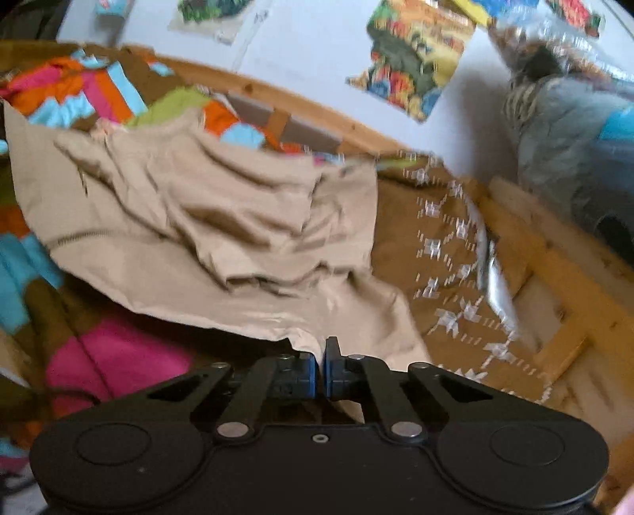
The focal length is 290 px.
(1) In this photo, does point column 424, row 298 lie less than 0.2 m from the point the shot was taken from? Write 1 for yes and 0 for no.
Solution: 0
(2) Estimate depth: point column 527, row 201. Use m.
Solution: 0.498 m
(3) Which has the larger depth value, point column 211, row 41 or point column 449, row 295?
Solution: point column 211, row 41
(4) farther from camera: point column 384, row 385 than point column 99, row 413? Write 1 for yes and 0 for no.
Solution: 1
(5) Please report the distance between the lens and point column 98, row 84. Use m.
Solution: 0.367 m
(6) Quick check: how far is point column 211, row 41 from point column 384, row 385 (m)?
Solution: 0.934 m
